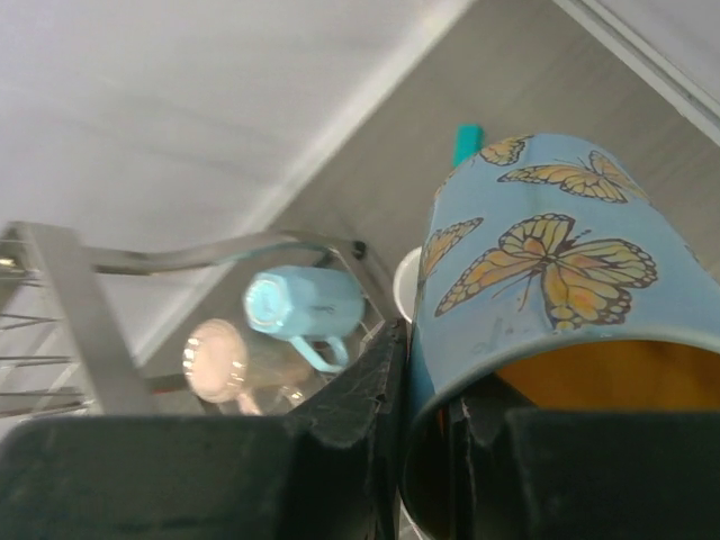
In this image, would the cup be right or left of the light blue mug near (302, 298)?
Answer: Right
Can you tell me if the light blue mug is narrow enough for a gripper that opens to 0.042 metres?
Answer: No
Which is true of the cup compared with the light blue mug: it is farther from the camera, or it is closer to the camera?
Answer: Closer
